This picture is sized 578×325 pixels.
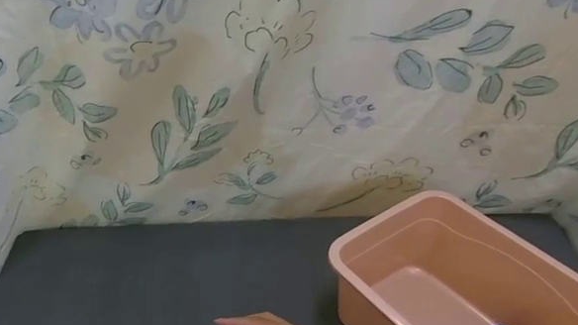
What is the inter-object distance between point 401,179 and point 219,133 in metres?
0.33

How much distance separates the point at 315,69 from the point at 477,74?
0.696ft

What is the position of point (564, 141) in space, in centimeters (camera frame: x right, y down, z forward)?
(41.3, -3.2, 76.8)

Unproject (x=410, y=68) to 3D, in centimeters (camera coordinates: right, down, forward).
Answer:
(15.6, -13.5, 64.6)

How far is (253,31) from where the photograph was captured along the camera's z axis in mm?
564

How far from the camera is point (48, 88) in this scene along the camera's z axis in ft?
2.00

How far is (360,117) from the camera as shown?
2.294 feet

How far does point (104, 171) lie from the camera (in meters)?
0.74

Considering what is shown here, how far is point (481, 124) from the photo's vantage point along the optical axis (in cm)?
73.4

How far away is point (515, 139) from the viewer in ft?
2.50

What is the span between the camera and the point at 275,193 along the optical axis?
0.81 m

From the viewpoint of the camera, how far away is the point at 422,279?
0.77m

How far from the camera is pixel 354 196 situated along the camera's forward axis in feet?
2.69

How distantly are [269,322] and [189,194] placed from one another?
15.43 inches

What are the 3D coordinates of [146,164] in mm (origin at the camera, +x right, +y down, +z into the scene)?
(-228, 3, 720)
